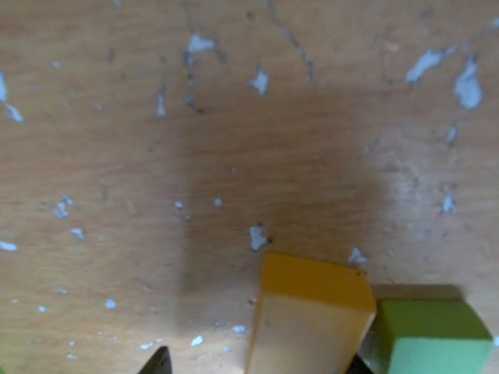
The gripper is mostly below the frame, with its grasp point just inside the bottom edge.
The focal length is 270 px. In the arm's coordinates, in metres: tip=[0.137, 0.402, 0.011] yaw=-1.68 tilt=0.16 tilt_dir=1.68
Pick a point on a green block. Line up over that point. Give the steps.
Green block: pixel (431, 354)
Where the gripper would land: (248, 360)
Error right in the image ≈ 0.051 m
Error up in the image ≈ 0.024 m
Image right, in the arm's axes = (cos(yaw), sin(yaw)) = (cos(-1.68), sin(-1.68)) = (-0.109, -0.994)
Image up, in the arm's axes = (-sin(yaw), cos(yaw)) = (0.994, -0.109)
Move = error right × image right + error up × image up = 0.051 × (-0.109, -0.994) + 0.024 × (0.994, -0.109) = (0.018, -0.053) m
New position = tip + move = (0.137, 0.402) + (0.018, -0.053) = (0.155, 0.349) m
Distance to move = √(0.018² + (-0.053)²) = 0.056 m
Lined up to begin with (within 0.02 m)? 0.056 ≥ 0.02, so no
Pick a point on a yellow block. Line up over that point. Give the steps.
Yellow block: pixel (307, 342)
Where the gripper would land: (248, 360)
Error right in the image ≈ 0.017 m
Error up in the image ≈ 0.026 m
Image right, in the arm's axes = (cos(yaw), sin(yaw)) = (cos(-1.68), sin(-1.68)) = (-0.109, -0.994)
Image up, in the arm's axes = (-sin(yaw), cos(yaw)) = (0.994, -0.109)
Move = error right × image right + error up × image up = 0.017 × (-0.109, -0.994) + 0.026 × (0.994, -0.109) = (0.024, -0.020) m
New position = tip + move = (0.137, 0.402) + (0.024, -0.020) = (0.161, 0.382) m
Distance to move = √(0.024² + (-0.020)²) = 0.031 m
Lined up to begin with (within 0.02 m)? 0.031 ≥ 0.02, so no
